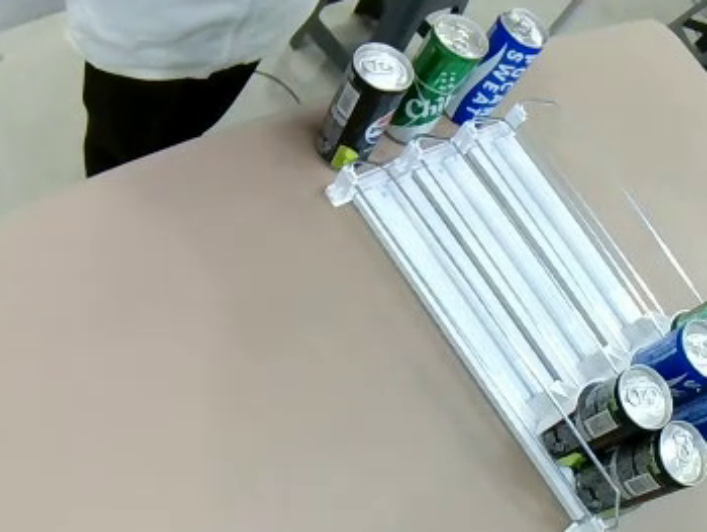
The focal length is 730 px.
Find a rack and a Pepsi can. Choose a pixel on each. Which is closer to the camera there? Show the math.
Rack: at (516, 268), depth ≈ 68.5 cm
Pepsi can: at (691, 359), depth ≈ 55.6 cm
Comparison: 55.6 < 68.5
Answer: Pepsi can
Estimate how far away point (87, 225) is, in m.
0.51
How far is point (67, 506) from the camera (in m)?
0.44
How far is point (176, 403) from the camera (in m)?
0.50
